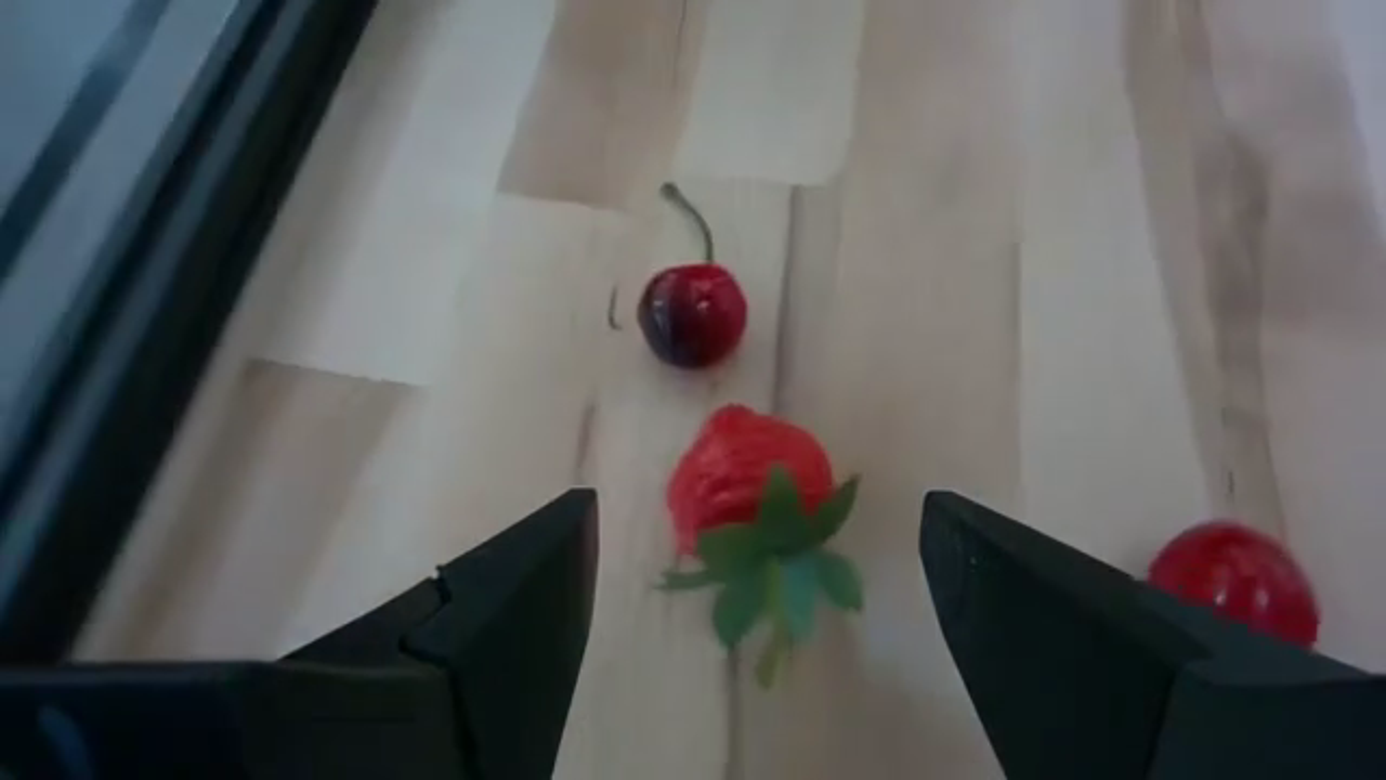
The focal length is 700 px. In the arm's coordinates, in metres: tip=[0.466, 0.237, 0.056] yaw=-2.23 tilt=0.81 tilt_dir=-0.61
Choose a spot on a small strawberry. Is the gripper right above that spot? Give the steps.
Small strawberry: pixel (759, 505)
Going straight down, the gripper lands at: (762, 539)
Error right in the picture ≈ 0.000 m
Error up in the picture ≈ 0.005 m
Picture right, in the arm's axes = (cos(yaw), sin(yaw)) = (cos(-2.23), sin(-2.23)) = (-0.612, -0.790)
Picture up, in the arm's axes = (-sin(yaw), cos(yaw)) = (0.790, -0.612)
Move = error right × picture right + error up × picture up = 0.000 × (-0.612, -0.790) + 0.005 × (0.790, -0.612) = (0.004, -0.003) m
New position = tip + move = (0.466, 0.237) + (0.004, -0.003) = (0.470, 0.234) m
Length of the move = √(0.004² + (-0.003)²) = 0.005 m
Lined up (within 0.02 m)? 0.005 < 0.02, so yes
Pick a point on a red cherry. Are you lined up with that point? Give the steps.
Red cherry: pixel (1224, 566)
Going straight down, the gripper lands at: (762, 539)
Error right in the picture ≈ 0.082 m
Error up in the picture ≈ -0.003 m
Picture right, in the arm's axes = (cos(yaw), sin(yaw)) = (cos(-2.23), sin(-2.23)) = (-0.612, -0.790)
Picture up, in the arm's axes = (-sin(yaw), cos(yaw)) = (0.790, -0.612)
Move = error right × picture right + error up × picture up = 0.082 × (-0.612, -0.790) + (-0.003) × (0.790, -0.612) = (-0.053, -0.063) m
New position = tip + move = (0.466, 0.237) + (-0.053, -0.063) = (0.413, 0.174) m
Length of the move = √((-0.053)² + (-0.063)²) = 0.082 m
Lined up (within 0.02 m)? 0.082 ≥ 0.02, so no
